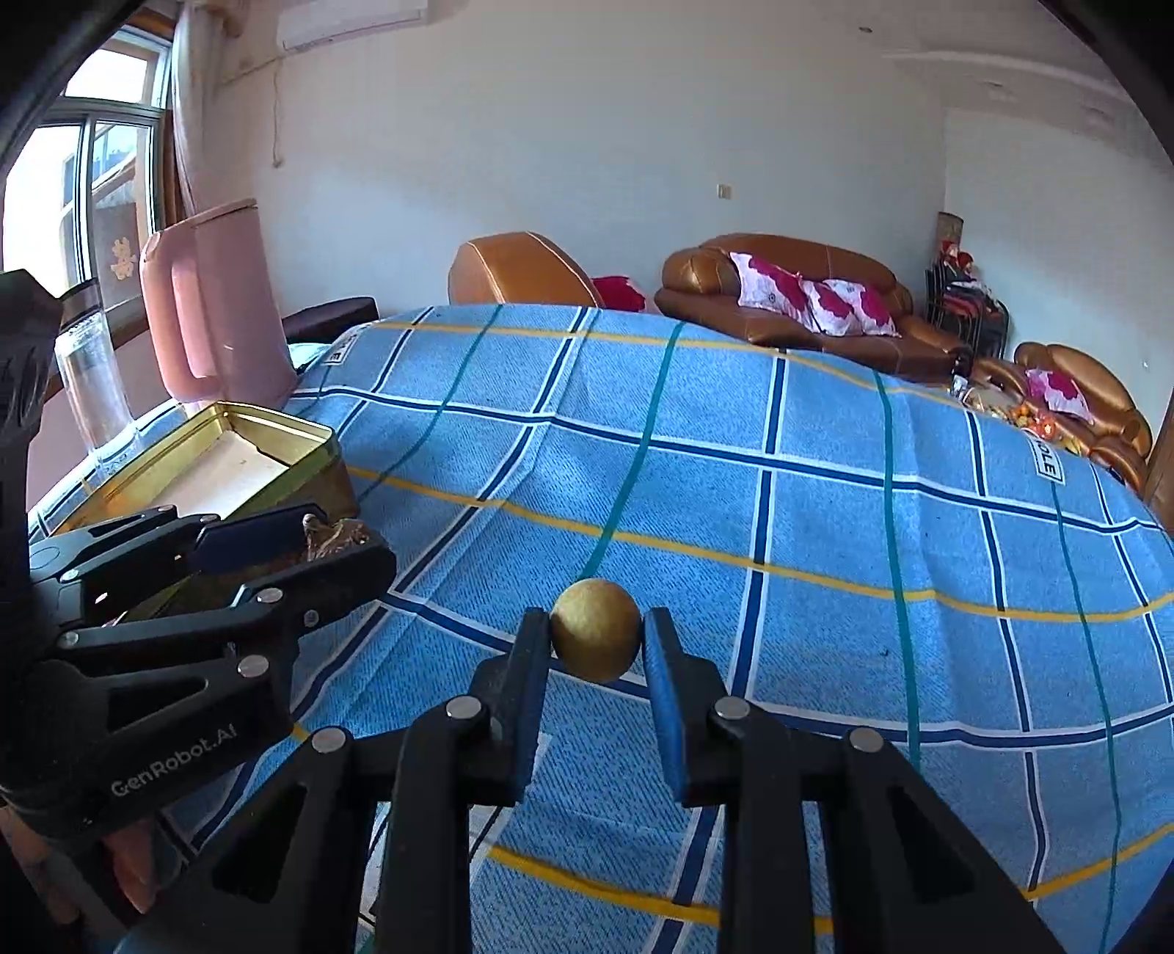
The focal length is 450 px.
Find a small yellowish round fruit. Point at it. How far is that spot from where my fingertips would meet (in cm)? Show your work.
Where the fingertips would meet: pixel (596, 629), depth ≈ 12.9 cm
Small yellowish round fruit: pixel (593, 617), depth ≈ 11.3 cm
Ahead = object depth − fingertip depth = 11.3 − 12.9 = -1.6 cm
Right of the fingertips ≈ -0.1 cm
Down from the fingertips ≈ -0.8 cm
Total distance = √(ahead² + right² + down²) = √((-1.6)² + (-0.1)² + (-0.8)²) = 1.8 cm
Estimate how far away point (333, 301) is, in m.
1.807
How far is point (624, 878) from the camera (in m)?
0.101
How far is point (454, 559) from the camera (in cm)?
21.0
